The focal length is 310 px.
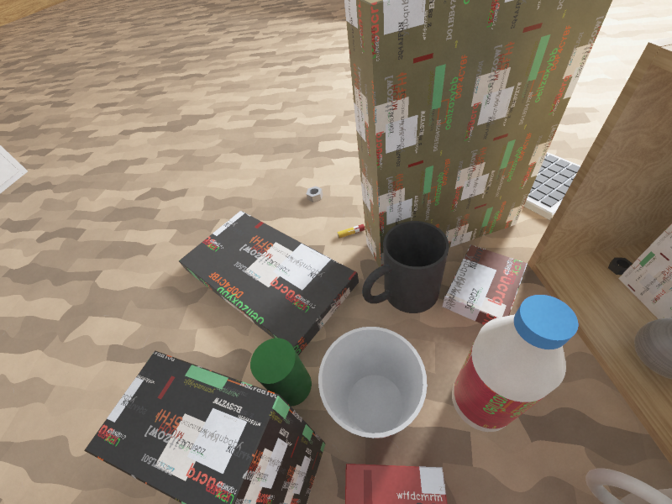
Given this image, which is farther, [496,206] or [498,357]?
[496,206]

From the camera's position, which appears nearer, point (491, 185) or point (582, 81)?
point (491, 185)

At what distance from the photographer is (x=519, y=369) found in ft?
0.662

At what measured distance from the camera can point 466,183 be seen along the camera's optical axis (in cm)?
36.4

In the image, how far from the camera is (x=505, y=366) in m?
0.208

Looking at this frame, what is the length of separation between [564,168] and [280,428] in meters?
0.567

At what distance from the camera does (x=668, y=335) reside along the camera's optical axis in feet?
0.916

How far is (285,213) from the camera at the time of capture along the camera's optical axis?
54.8 cm

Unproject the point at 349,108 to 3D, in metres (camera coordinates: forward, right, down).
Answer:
(0.766, 0.034, -0.353)

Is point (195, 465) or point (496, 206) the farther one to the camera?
point (496, 206)

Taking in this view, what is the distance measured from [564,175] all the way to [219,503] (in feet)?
1.937

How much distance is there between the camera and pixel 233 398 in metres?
0.186

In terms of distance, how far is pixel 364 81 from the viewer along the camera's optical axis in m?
0.264

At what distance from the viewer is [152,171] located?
70.1 centimetres

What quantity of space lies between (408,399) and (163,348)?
0.318 meters

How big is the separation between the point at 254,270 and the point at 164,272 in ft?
0.550

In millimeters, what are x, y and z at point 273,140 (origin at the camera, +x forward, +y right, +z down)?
(717, -144, -257)
